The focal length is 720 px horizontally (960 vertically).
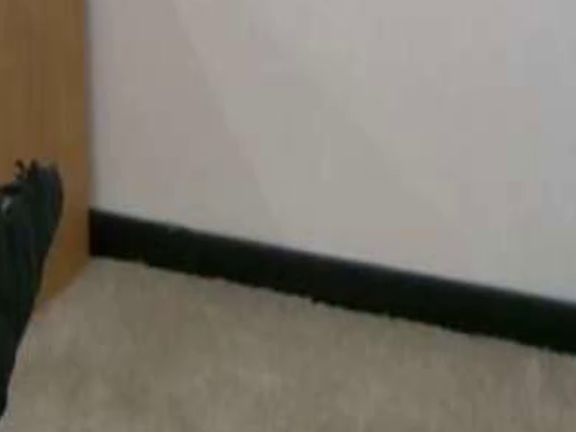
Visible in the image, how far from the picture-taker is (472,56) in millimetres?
804

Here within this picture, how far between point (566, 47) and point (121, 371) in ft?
1.815

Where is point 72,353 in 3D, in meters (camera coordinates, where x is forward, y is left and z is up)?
(0.797, 0.240, -0.114)

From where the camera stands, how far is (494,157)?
822 millimetres

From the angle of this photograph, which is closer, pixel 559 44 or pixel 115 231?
pixel 559 44

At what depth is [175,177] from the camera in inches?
36.71

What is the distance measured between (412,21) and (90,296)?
0.465m

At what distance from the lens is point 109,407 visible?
2.386 ft

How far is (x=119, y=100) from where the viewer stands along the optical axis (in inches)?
36.60

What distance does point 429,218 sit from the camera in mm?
858

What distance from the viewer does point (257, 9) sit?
0.859 m

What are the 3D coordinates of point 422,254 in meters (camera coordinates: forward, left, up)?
(0.870, -0.163, -0.035)

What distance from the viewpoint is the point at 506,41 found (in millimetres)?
791

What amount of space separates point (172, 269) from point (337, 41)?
319 mm

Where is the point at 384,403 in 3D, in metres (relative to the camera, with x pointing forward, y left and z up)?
(0.756, -0.101, -0.148)

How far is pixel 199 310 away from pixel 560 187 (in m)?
0.441

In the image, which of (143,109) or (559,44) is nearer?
(559,44)

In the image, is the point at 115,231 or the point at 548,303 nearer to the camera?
the point at 548,303

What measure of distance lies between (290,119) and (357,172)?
0.315 ft

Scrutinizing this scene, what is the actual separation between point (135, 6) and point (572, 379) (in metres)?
0.621

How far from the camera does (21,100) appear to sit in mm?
791
